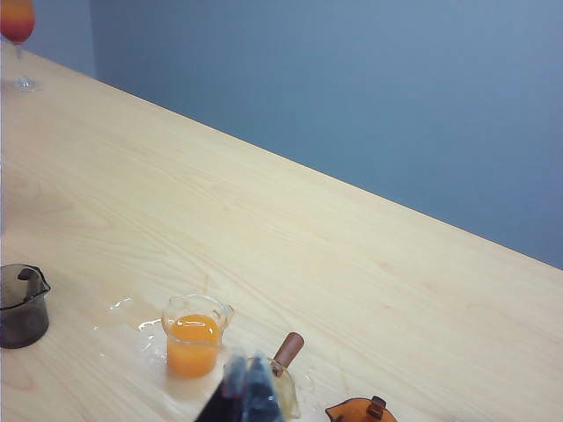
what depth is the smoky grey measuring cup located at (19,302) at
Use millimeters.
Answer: Roughly 398 mm.
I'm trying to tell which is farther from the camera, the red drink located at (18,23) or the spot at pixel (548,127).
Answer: The spot at pixel (548,127).
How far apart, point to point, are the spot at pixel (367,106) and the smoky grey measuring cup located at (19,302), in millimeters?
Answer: Roughly 1013 mm.
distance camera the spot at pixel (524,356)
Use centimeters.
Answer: Roughly 49.4 cm.
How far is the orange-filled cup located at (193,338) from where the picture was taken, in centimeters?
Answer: Roughly 38.0 cm.
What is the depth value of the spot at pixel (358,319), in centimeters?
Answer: Roughly 49.5 cm.
